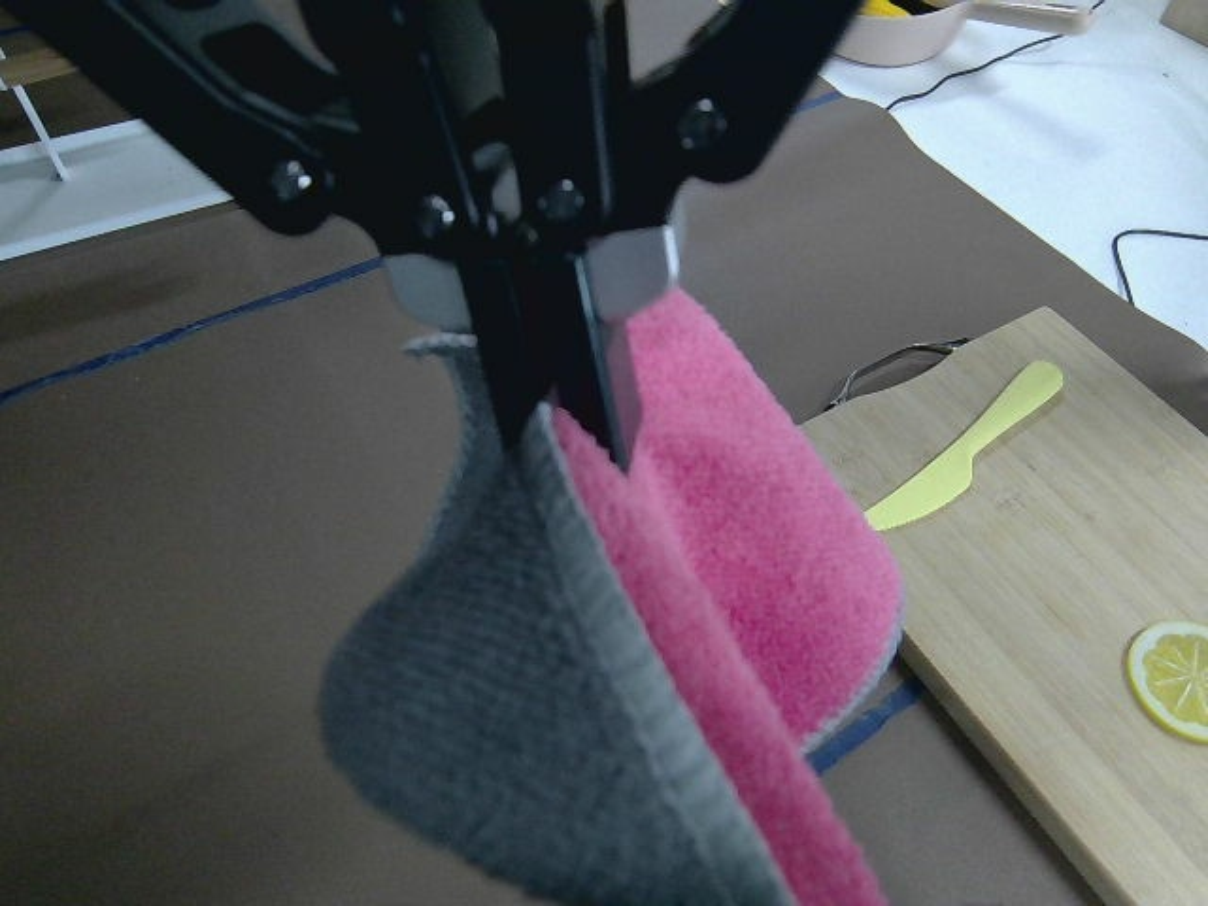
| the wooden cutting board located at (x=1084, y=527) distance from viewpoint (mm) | 457 |
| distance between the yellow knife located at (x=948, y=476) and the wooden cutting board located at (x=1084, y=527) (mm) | 72 |
